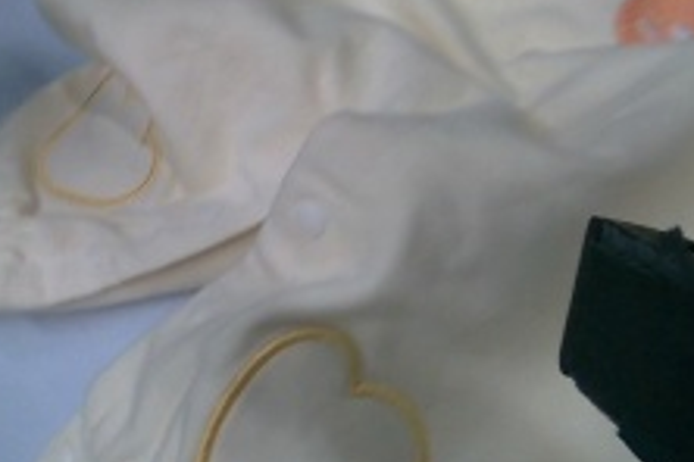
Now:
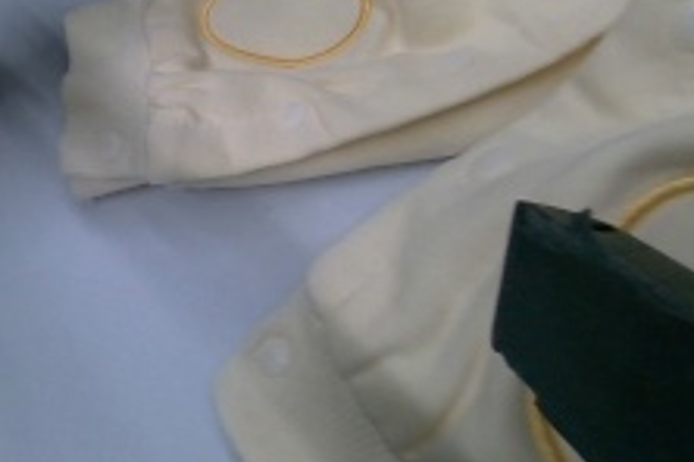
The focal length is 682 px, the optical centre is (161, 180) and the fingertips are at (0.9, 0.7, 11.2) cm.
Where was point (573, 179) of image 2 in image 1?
[228, 333]
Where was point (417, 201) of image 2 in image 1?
[154, 337]
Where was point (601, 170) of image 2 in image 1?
[244, 327]
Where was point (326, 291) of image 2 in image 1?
[93, 410]
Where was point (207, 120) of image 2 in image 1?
[30, 259]
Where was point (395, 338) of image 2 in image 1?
[126, 451]
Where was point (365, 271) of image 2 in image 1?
[118, 394]
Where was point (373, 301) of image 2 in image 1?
[118, 419]
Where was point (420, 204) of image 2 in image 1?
[155, 340]
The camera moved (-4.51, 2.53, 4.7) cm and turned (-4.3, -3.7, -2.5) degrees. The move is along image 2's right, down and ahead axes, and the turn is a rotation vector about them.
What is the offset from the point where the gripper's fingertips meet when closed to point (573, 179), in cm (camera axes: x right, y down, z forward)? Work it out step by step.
Same point in image 1: (228, 333)
Lens distortion: small
Without the rotation = (228, 333) rotated by (4.3, 3.7, 2.5) degrees = (266, 285)
Parallax in x = 266 - 573 = -307 px
Pixels from centre = 266 - 161 = 105 px
Depth = (focal length · move right - pixels from centre · move ahead) / parallax = (682 · (-4.51) - 105 · 4.7) / (-307) = (-3075.82 - 493.5) / (-307) = -3569.32 / (-307) = 11.6 cm
Right of the camera = (x - centre x) · depth / focal length = (573 - 161) · 11.6 / 682 = 7.0 cm
Down from the camera = (y - centre y) · depth / focal length = (179 - 180) · 11.6 / 682 = 0.0 cm
From the fingertips = (right, down, depth) - fingertips = (7.0, 0.0, 11.6) - (0.9, 0.7, 11.2) = (6.1, -0.7, 0.4) cm
Between the fingers? no
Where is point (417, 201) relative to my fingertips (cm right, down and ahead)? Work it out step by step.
Same point in image 1: (154, 337)
Lens distortion: small
Without the rotation = (154, 337) rotated by (4.3, 3.7, 2.5) degrees = (192, 285)
Parallax in x = 192 - 417 = -225 px
Pixels from centre = 192 - 161 = 31 px
Depth = (focal length · move right - pixels from centre · move ahead) / parallax = (682 · (-4.51) - 31 · 4.7) / (-225) = (-3075.82 - 145.7) / (-225) = -3221.52 / (-225) = 14.3 cm
Right of the camera = (x - centre x) · depth / focal length = (417 - 161) · 14.3 / 682 = 5.4 cm
Down from the camera = (y - centre y) · depth / focal length = (201 - 180) · 14.3 / 682 = 0.4 cm
From the fingertips = (right, down, depth) - fingertips = (5.4, 0.4, 14.3) - (0.9, 0.7, 11.2) = (4.5, -0.3, 3.1) cm
Between the fingers? no
